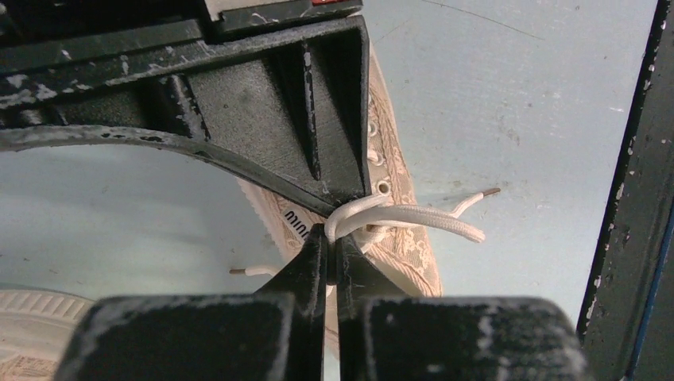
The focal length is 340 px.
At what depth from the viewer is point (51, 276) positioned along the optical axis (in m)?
0.20

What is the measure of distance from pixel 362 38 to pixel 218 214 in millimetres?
150

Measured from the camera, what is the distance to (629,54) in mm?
267

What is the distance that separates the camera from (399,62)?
22.8 centimetres

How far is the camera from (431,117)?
0.24 metres

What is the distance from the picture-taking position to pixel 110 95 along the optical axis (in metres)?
0.08

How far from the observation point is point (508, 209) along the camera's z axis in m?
0.26

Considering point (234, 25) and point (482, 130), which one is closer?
point (234, 25)

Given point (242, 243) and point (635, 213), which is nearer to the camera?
point (242, 243)

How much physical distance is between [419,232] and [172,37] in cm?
13.8

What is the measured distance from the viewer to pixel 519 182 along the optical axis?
0.26 m

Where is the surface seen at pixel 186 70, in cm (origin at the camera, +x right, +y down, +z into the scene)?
(-3.7, -2.9, 8.2)

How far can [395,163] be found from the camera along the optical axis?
176 mm

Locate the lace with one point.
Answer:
[397,213]

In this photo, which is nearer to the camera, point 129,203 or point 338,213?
point 338,213

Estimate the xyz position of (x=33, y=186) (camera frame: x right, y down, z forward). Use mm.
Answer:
(-174, -3, 192)

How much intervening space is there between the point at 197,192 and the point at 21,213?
9.6 centimetres

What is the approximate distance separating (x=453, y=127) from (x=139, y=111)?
0.679 feet
